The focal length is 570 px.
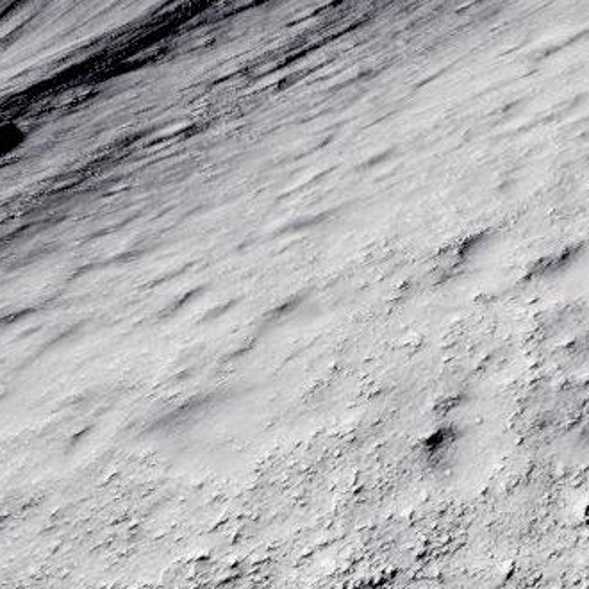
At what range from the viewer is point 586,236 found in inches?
220

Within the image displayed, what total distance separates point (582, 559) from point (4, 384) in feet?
25.5

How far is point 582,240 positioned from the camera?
18.3 feet

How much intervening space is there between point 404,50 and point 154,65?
1529 cm

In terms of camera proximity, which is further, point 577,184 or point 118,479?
point 577,184

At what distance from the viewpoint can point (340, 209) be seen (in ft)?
29.2

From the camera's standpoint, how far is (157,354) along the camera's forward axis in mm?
7271

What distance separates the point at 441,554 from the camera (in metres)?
3.38

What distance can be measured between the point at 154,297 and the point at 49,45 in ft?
137

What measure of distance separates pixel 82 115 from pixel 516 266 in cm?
2320

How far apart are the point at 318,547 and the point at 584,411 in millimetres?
2024

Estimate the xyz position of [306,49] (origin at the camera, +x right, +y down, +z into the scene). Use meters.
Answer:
(0.39, -8.58, 20.59)

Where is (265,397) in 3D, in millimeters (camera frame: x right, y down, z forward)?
(-291, 1011, 5514)

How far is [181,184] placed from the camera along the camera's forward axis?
14170 millimetres

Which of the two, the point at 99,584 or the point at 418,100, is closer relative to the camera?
the point at 99,584

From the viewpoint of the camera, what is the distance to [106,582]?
168 inches

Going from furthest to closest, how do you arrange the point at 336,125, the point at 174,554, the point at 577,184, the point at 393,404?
1. the point at 336,125
2. the point at 577,184
3. the point at 393,404
4. the point at 174,554

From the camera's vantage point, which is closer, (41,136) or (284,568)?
(284,568)

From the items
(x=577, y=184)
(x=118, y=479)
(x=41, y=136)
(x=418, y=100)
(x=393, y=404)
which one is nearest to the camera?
(x=393, y=404)

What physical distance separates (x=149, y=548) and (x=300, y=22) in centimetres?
2301

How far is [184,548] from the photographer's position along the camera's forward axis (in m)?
4.24

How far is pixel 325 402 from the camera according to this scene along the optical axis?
5066mm

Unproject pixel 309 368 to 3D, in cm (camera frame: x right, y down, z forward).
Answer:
(15, 75, 562)
